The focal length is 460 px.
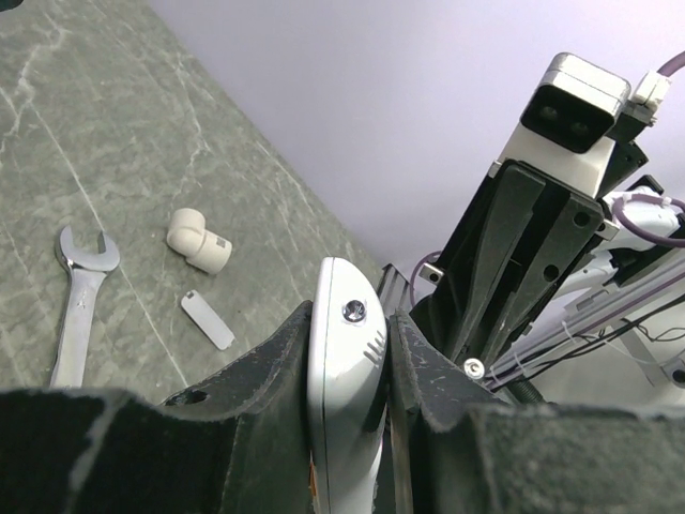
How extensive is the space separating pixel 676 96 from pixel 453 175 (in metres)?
0.370

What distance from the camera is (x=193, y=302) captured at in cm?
43.5

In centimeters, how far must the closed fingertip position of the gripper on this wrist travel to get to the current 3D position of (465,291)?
12.6

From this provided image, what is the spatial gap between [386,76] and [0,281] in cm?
60.3

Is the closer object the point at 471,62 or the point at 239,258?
the point at 239,258

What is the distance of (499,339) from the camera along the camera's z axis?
0.741 ft

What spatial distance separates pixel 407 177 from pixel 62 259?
560 millimetres

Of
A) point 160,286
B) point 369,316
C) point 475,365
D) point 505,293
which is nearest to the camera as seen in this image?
point 369,316

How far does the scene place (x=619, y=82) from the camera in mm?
217

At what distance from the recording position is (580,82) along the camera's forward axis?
21.8cm

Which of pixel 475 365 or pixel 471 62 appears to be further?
pixel 471 62

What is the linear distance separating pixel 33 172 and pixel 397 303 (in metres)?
0.547

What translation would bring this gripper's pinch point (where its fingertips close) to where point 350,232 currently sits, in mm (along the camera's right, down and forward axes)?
(11, -61, 678)

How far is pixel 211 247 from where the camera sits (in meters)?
0.457

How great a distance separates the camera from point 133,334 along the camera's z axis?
0.375 m

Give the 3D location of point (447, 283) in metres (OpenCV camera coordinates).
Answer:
(0.065, 0.016, 0.278)

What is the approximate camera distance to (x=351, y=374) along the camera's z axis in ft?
0.334

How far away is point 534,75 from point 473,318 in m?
0.604

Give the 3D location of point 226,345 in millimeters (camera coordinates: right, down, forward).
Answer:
(-107, 82, 437)

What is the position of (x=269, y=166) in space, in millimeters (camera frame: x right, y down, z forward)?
(-114, -143, 743)

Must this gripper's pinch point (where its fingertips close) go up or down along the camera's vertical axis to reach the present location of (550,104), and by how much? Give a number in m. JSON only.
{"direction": "up", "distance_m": 0.097}

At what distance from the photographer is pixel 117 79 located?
57.3 cm

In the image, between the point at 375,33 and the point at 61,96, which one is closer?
the point at 61,96

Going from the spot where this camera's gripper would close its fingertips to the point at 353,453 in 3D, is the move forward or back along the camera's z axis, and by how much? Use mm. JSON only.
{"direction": "back", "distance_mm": 42}

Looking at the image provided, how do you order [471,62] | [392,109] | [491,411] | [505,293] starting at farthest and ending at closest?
1. [392,109]
2. [471,62]
3. [505,293]
4. [491,411]

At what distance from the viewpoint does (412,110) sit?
75.5 centimetres

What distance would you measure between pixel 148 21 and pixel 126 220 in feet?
1.470
